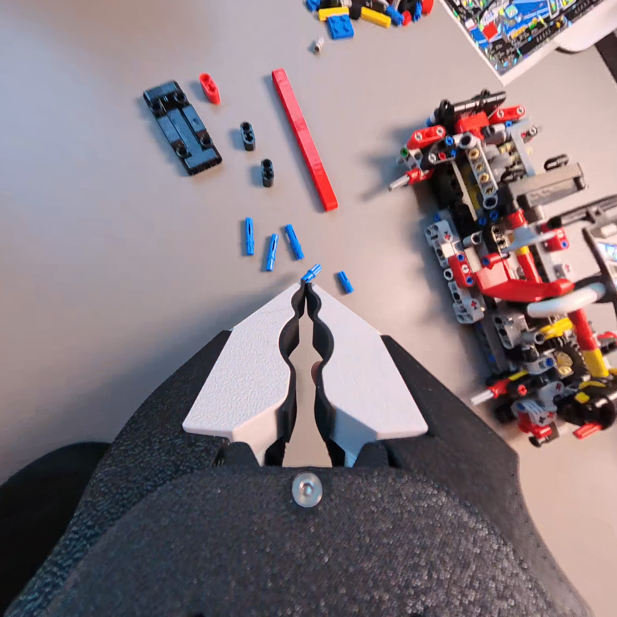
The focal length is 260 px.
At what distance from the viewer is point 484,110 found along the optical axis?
0.560 ft

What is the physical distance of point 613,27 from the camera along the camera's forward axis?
228mm

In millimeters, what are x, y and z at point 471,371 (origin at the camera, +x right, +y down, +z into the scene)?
(115, 44, 183)

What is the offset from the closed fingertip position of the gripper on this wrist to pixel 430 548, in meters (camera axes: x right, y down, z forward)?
(0.020, 0.054, -0.110)

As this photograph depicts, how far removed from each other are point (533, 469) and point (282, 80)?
0.320 meters

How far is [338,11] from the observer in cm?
18.8

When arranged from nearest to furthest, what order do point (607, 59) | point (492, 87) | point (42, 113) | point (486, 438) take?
1. point (486, 438)
2. point (42, 113)
3. point (492, 87)
4. point (607, 59)

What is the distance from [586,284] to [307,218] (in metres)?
0.158

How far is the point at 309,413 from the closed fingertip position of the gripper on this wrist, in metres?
0.082

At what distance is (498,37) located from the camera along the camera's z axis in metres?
0.212

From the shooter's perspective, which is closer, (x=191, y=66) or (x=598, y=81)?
(x=191, y=66)

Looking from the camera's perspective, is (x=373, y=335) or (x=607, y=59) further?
(x=607, y=59)

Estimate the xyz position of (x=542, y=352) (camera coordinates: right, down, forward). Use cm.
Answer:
(15.5, 2.9, 17.2)

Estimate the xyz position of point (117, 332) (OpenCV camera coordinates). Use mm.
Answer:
(-112, 14, 151)

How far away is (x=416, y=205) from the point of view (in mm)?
189

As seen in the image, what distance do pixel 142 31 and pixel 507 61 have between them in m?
0.276

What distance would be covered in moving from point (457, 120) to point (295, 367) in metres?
0.191

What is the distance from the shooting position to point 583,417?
6.20 inches

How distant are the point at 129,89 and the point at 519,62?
11.73 inches

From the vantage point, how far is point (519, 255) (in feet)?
0.552

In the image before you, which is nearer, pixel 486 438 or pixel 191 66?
pixel 486 438

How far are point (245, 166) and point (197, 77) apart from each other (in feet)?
0.223

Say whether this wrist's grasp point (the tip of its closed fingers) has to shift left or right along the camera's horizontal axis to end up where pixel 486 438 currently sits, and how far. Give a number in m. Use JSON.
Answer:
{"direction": "right", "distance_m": 0.043}

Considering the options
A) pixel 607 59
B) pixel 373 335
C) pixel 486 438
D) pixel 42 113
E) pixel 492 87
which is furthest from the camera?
pixel 607 59

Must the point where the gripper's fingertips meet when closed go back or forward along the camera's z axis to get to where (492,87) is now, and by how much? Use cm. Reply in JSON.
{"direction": "forward", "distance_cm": 5.6}

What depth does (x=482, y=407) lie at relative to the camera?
0.182 metres

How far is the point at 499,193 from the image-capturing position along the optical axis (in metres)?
0.144
